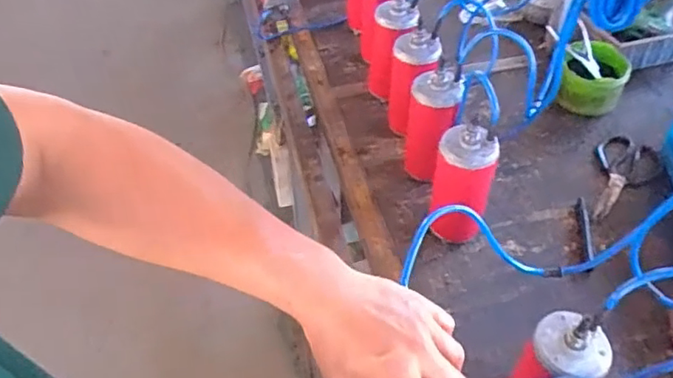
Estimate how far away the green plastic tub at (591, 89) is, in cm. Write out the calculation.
Opposite edges: (594, 40), (594, 116)
True size ≈ 13.6 cm
Size in pixels = 116 - 40 = 76 px
Focal length ≈ 570 px
Depth = focal length · true size / size in pixels = 570 · 13.6 / 76 = 102.0 cm
